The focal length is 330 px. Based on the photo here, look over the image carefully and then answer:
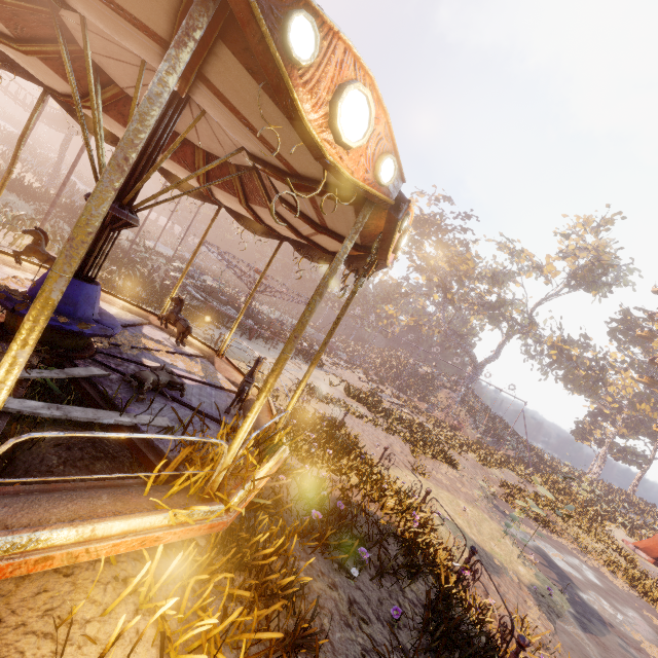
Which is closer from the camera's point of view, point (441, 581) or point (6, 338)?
point (6, 338)

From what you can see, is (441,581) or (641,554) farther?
(641,554)

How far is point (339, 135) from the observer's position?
2.28m

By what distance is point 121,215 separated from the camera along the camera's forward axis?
4.64m

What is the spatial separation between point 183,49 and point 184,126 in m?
4.83

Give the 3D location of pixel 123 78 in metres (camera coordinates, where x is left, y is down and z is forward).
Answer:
(3.19, -3.89, 5.11)

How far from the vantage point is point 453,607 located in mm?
5137

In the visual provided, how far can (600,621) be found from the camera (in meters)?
10.1

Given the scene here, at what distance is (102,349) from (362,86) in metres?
5.51

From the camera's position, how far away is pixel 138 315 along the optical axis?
323 inches

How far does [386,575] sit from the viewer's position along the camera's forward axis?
5.25 m

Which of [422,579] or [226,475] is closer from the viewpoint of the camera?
[226,475]

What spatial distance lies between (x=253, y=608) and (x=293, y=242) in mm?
6979

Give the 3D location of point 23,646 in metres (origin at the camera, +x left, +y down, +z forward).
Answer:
(1.84, 1.91, 1.98)

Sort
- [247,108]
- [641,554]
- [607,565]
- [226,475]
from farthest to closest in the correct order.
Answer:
[641,554] > [607,565] > [226,475] > [247,108]

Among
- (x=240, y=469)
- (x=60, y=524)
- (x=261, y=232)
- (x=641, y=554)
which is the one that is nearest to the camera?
(x=60, y=524)

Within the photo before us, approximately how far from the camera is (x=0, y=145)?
94.7 ft

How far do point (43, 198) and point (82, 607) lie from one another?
92.7 ft

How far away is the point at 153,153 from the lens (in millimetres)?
4777

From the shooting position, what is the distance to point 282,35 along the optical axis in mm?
1834

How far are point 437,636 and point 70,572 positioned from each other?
428 cm

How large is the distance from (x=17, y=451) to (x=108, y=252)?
3007 mm

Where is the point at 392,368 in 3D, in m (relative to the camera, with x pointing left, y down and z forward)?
(-9.04, 5.66, 47.06)
